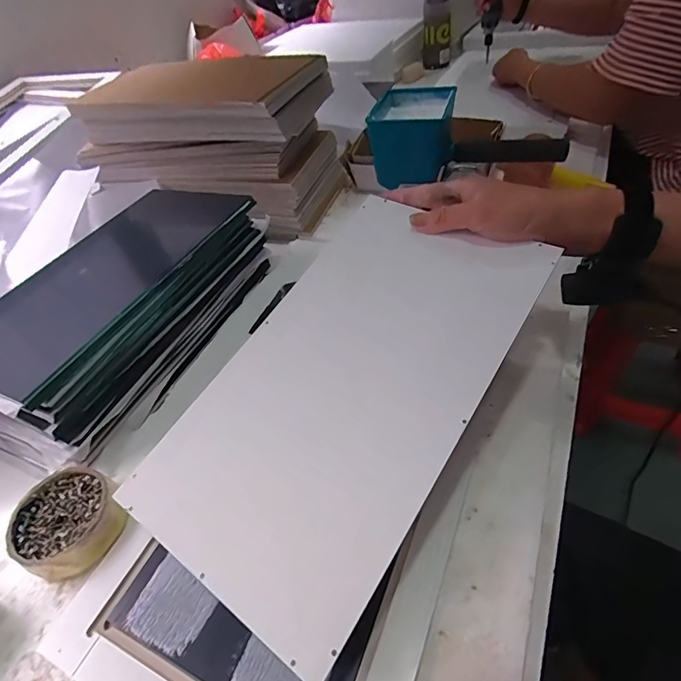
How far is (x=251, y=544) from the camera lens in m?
0.319

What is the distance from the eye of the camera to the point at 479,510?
0.352 metres

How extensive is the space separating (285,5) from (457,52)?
2.529ft

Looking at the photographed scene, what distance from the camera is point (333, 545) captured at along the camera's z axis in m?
0.321

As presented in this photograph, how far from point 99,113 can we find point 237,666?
0.795 m

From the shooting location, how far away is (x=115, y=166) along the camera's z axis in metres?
0.756

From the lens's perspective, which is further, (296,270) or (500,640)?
(296,270)

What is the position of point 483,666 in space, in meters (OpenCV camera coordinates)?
(0.092, 0.211, 0.282)

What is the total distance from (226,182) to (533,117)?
1.936 ft

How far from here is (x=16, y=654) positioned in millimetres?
329

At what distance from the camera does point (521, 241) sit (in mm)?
390

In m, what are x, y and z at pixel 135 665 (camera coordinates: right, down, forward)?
(-0.142, 0.225, 0.301)

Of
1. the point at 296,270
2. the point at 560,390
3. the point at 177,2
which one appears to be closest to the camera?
the point at 560,390

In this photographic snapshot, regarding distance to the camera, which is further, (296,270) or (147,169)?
(147,169)

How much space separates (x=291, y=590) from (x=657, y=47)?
2.933 feet

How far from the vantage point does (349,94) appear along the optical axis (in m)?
0.910

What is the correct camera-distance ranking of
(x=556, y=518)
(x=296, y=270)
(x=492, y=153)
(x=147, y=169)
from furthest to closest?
(x=147, y=169) > (x=296, y=270) > (x=492, y=153) > (x=556, y=518)

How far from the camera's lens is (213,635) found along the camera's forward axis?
0.309 m

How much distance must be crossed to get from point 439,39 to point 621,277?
1.209 metres

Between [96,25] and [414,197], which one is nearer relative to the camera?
[414,197]

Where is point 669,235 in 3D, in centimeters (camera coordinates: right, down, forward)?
(27.4, -8.8, 36.2)

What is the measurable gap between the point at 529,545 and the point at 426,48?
4.701ft

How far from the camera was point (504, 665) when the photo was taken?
0.280 metres
